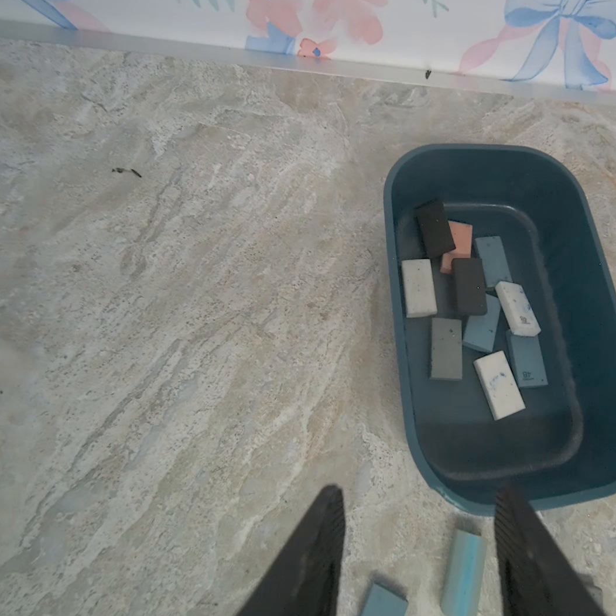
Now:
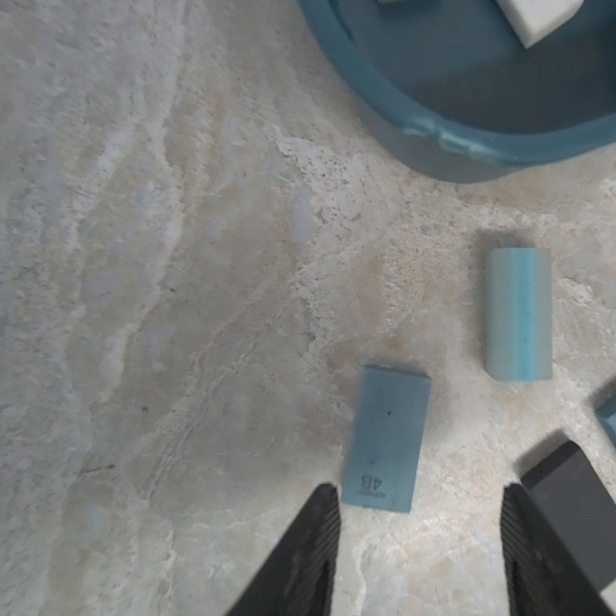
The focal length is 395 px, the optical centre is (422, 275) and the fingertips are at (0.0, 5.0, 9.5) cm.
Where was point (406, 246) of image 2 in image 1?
[412, 511]
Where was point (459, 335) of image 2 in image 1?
[429, 577]
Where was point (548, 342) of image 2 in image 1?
[477, 598]
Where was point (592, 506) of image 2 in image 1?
out of view
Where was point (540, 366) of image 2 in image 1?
[470, 612]
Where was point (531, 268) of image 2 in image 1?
[476, 549]
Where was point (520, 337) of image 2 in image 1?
[462, 590]
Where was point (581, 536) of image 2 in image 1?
out of view
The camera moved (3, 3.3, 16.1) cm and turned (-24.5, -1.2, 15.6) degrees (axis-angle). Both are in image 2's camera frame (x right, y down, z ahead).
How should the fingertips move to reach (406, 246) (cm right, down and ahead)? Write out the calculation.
In image 1: (412, 511)
Lens distortion: small, but non-square pixels can throw off triangulation
Depth ≈ 14.9 cm
Right of the camera = (x - centre x) × depth / focal length = (406 - 422) × 14.9 / 395 = -0.6 cm
Down from the camera = (y - centre y) × depth / focal length = (246 - 275) × 14.9 / 395 = -1.1 cm
Offset = (right, down, depth) - fingertips = (-0.6, -1.1, 14.9) - (0.0, 5.0, 9.5) = (-0.6, -6.1, 5.4) cm
Between the fingers? no
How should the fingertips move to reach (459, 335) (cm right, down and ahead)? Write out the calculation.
In image 1: (429, 577)
Lens distortion: small, but non-square pixels can throw off triangulation
Depth ≈ 14.9 cm
Right of the camera ≈ 1.4 cm
Down from the camera ≈ 2.1 cm
Offset = (right, down, depth) - fingertips = (1.4, 2.1, 14.9) - (0.0, 5.0, 9.5) = (1.4, -2.9, 5.4) cm
Between the fingers? no
